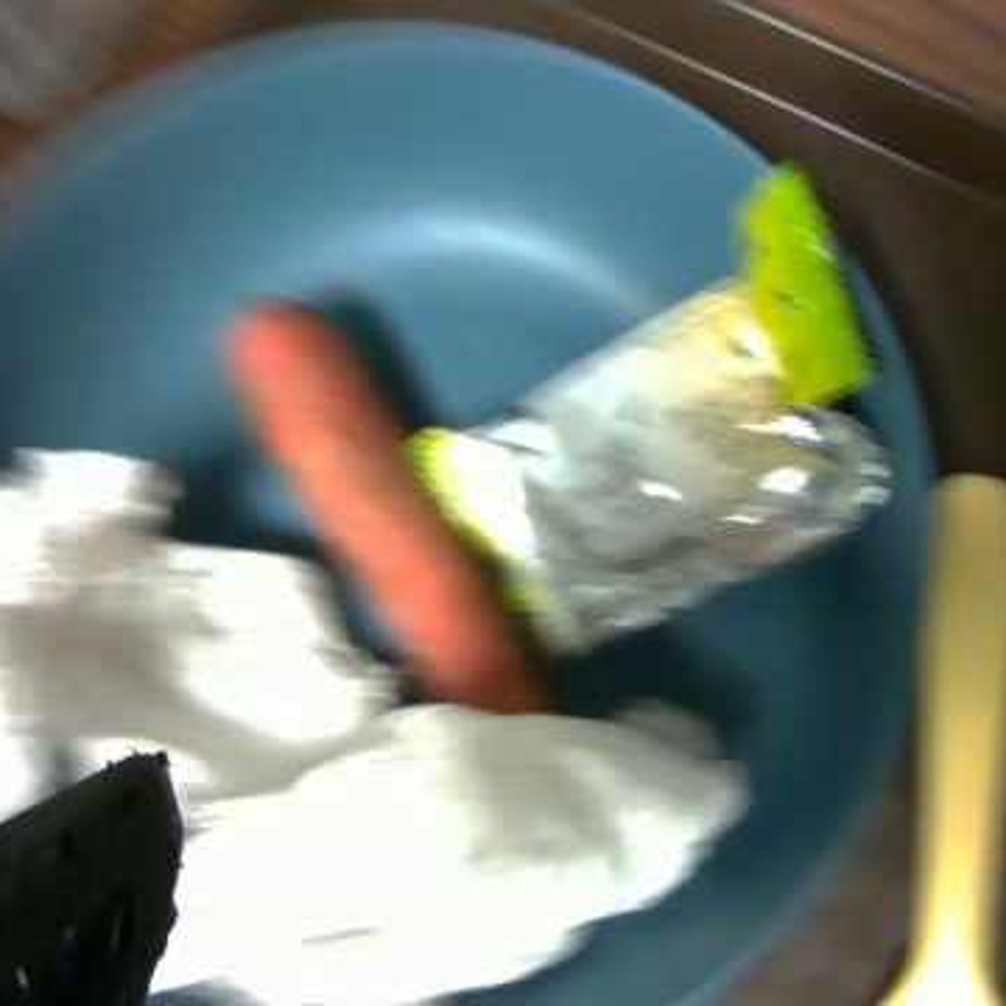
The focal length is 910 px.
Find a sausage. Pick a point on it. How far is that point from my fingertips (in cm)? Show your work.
Where the fingertips would meet: pixel (604, 831), depth ≈ 9.5 cm
Sausage: pixel (325, 423), depth ≈ 19.2 cm
Ahead = object depth − fingertip depth = 19.2 − 9.5 = 9.7 cm
Right of the fingertips ≈ -5.9 cm
Down from the fingertips ≈ -5.1 cm
Straight-line distance = √(ahead² + right² + down²) = √(9.7² + (-5.9)² + (-5.1)²) = 12.4 cm
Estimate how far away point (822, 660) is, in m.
0.18
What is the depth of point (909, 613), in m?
0.16
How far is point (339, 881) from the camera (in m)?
0.15
